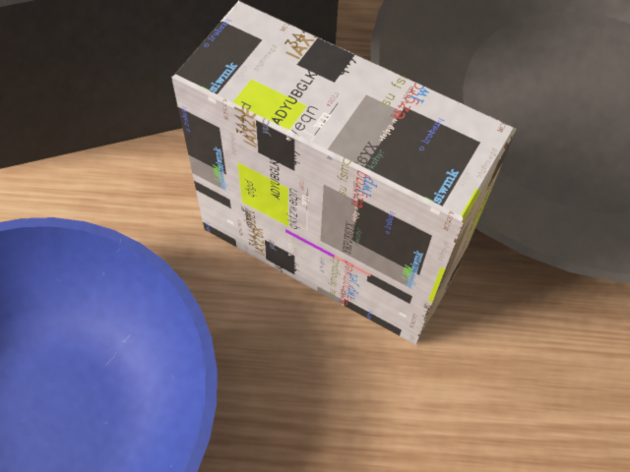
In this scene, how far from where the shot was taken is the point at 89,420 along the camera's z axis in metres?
0.22

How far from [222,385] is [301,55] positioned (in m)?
0.10

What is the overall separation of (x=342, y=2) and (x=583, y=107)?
0.10 m

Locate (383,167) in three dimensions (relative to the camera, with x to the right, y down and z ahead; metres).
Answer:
(0.015, -0.015, 0.175)

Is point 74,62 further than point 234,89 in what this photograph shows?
Yes

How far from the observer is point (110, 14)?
0.22m

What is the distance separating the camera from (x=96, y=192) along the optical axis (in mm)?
261

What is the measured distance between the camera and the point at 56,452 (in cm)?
21.6

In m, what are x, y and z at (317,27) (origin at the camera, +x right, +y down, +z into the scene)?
(0.001, -0.067, 0.250)

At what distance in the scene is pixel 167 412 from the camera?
0.22m

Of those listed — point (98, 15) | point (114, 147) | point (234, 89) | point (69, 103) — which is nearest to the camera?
point (234, 89)

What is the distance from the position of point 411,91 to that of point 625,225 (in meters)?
0.11

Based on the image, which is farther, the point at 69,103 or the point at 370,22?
the point at 370,22

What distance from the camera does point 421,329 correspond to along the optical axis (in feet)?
0.74

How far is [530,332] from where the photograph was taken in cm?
24.1

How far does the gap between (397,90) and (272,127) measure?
32 mm

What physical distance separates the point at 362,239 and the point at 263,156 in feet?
0.11

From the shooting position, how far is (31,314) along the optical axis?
0.764ft

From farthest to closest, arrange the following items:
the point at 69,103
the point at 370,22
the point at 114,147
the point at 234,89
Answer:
1. the point at 370,22
2. the point at 114,147
3. the point at 69,103
4. the point at 234,89

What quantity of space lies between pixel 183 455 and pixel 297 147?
85 mm

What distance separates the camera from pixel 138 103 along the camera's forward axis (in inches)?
10.11

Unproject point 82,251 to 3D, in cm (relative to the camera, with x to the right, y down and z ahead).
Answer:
(-6.8, 0.4, 22.7)
